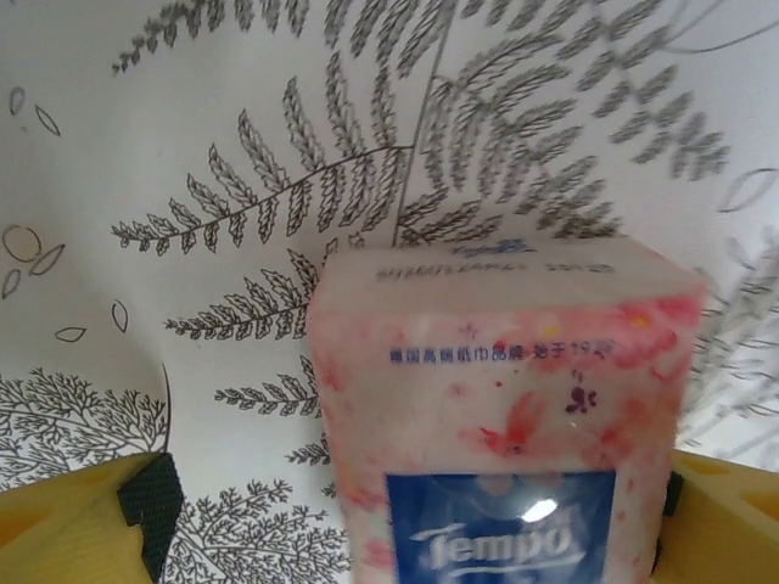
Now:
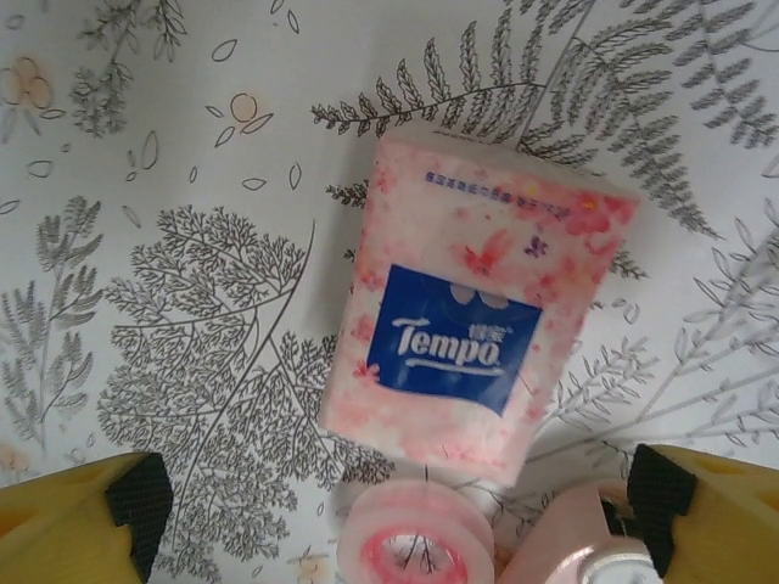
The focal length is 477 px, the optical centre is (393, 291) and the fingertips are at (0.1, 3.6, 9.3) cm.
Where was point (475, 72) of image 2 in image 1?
[314, 145]
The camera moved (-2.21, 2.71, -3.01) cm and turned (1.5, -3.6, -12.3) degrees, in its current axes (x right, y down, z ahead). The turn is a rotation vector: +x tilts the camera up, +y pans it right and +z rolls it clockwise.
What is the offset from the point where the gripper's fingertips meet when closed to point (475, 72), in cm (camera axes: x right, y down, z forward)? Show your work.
Same point in image 1: (314, 145)
Lens distortion: small
Without the rotation = (314, 145) rotated by (-1.5, 3.6, 12.3) degrees = (376, 149)
Disparity in x = 376 - 475 = -99 px
Pixels from centre = 376 - 393 = -17 px
Depth = (focal length × move right - pixels from centre × move ahead) / disparity = (477 × (-2.21) - (-17) × (-3.01)) / (-99) = (-1054.17 - 51.17) / (-99) = -1105.34 / (-99) = 11.2 cm
Right of the camera = (x - centre x) × depth / focal length = (475 - 393) × 11.2 / 477 = 1.9 cm
Down from the camera = (y - centre y) × depth / focal length = (72 - 291) × 11.2 / 477 = -5.1 cm
Offset = (right, down, depth) - fingertips = (1.9, -5.1, 11.2) - (0.1, 3.6, 9.3) = (1.8, -8.7, 1.9) cm
Between the fingers? no
